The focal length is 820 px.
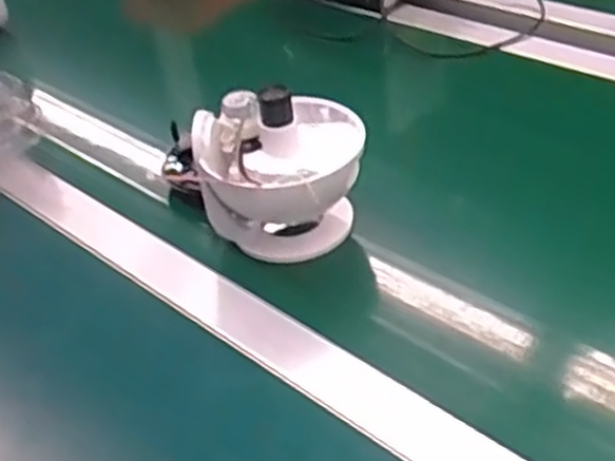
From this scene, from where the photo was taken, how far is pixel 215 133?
60.2cm

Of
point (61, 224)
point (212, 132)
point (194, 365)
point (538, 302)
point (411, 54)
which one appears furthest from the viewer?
point (538, 302)

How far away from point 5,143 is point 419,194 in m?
0.54

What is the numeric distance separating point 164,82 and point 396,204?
1.859 feet

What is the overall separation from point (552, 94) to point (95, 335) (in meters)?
0.71

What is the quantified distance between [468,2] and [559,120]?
0.19 metres

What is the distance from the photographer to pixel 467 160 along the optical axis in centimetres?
107.2

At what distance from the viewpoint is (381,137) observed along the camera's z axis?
1045 mm

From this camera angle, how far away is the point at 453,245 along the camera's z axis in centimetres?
111.6

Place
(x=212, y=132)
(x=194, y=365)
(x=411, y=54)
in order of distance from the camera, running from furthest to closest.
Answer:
(x=411, y=54), (x=212, y=132), (x=194, y=365)

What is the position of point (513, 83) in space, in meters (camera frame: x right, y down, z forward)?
(0.256, -0.182, 1.024)

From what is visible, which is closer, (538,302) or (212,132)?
(212,132)

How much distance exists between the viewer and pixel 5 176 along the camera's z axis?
750mm

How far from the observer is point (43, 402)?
1.679ft

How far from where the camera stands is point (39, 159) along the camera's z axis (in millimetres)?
771

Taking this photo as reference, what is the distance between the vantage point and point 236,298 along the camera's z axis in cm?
62.0

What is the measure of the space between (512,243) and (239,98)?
60.4 centimetres

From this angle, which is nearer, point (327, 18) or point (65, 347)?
point (65, 347)

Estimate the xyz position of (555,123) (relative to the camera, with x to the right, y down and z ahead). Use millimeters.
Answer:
(316, -136, 1048)

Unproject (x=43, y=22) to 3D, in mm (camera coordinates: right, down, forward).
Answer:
(-379, -299, 1208)

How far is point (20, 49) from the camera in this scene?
45.98 inches

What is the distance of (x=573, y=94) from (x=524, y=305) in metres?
0.28

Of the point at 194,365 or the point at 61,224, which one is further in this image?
the point at 61,224
